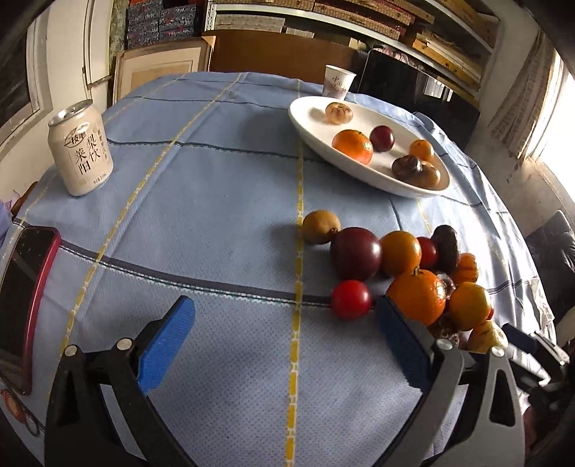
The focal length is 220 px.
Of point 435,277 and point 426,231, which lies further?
point 426,231

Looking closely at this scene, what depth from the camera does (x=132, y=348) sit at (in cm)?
6.0

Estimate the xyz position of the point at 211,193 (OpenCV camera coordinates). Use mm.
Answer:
(-66, -39, 190)

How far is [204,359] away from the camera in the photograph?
10.9 cm

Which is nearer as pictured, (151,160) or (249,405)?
(249,405)

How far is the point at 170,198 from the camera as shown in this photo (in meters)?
0.178

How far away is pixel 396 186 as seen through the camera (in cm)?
20.0

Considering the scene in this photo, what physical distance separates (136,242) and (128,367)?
121 millimetres

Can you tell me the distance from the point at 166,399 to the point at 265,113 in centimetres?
37.5

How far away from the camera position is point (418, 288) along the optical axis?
120 mm

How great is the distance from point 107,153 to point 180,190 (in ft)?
0.342

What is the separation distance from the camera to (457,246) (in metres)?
0.157

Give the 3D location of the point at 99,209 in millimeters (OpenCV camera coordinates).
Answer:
(-176, -26, 155)

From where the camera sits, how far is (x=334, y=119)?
12.21 inches

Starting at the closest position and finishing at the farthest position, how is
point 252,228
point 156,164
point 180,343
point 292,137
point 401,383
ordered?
point 180,343
point 401,383
point 252,228
point 156,164
point 292,137

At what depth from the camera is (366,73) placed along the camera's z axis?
3.048 ft

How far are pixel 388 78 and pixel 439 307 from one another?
1.351 metres
